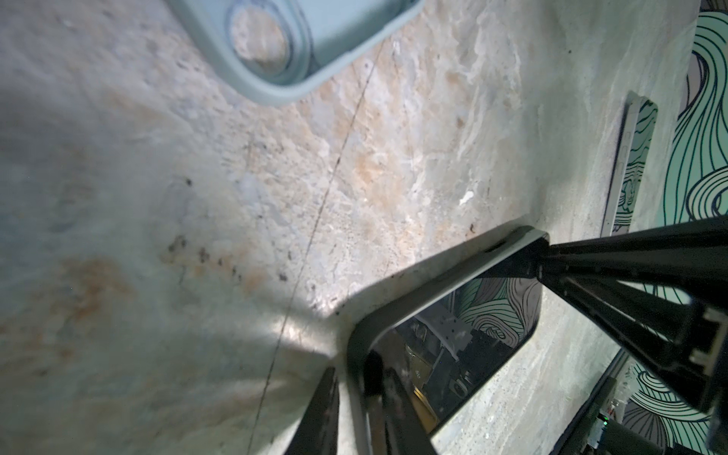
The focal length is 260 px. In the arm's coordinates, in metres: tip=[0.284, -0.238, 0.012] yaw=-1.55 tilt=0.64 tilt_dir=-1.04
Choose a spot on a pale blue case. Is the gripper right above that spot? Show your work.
Pale blue case: at (334, 39)
Spot straight below the gripper: (356, 382)
Gap right in the image ~ -0.006 m
Gap up in the image ~ 0.106 m
Image right, in the arm's axes = (cos(yaw), sin(yaw)) = (cos(-1.55), sin(-1.55)) = (0.021, -1.000)
Image up, in the arm's axes = (-sin(yaw), cos(yaw)) = (1.000, 0.021)
Move = gap right * image right + gap up * image up = -0.006 * (0.021, -1.000) + 0.106 * (1.000, 0.021) = (0.106, 0.008) m
Goal = tip + move = (0.284, -0.238) + (0.106, 0.008) = (0.390, -0.230) m
Distance to move = sqrt(0.106**2 + 0.008**2) = 0.106 m
Lined up (within 0.02 m)? 0.106 >= 0.02, so no
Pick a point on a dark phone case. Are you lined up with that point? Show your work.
Dark phone case: at (355, 346)
Spot straight below the gripper: (356, 382)
Gap right in the image ~ 0.001 m
Gap up in the image ~ 0.012 m
Image right, in the arm's axes = (cos(yaw), sin(yaw)) = (cos(-1.55), sin(-1.55)) = (0.021, -1.000)
Image up, in the arm's axes = (-sin(yaw), cos(yaw)) = (1.000, 0.021)
Move = gap right * image right + gap up * image up = 0.001 * (0.021, -1.000) + 0.012 * (1.000, 0.021) = (0.012, -0.001) m
Goal = tip + move = (0.284, -0.238) + (0.012, -0.001) = (0.296, -0.239) m
Distance to move = sqrt(0.012**2 + (-0.001)**2) = 0.012 m
Lined up (within 0.02 m)? 0.012 < 0.02, so yes
